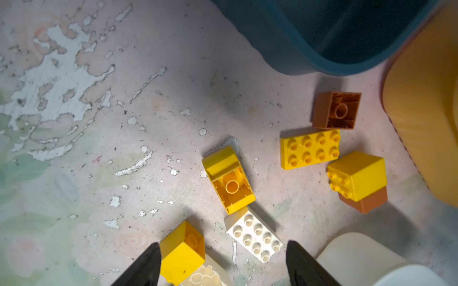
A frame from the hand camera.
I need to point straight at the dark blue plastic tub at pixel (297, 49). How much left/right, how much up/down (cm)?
4.3 cm to the right, 9.6 cm up

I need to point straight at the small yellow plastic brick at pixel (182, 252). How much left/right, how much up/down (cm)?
3.8 cm to the left, 5.9 cm down

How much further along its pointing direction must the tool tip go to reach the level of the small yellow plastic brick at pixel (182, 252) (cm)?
3.6 cm

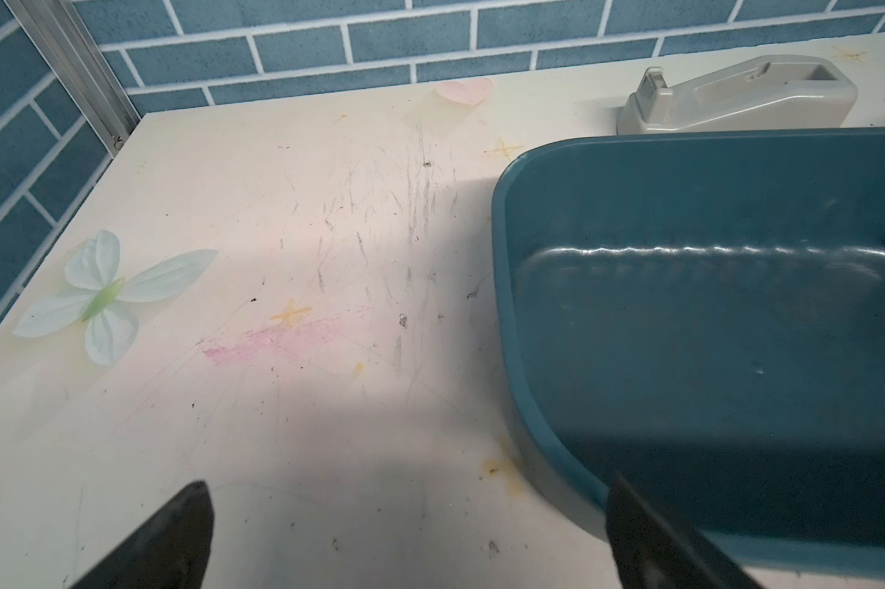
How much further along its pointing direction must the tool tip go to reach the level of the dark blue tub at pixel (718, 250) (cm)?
14.3 cm

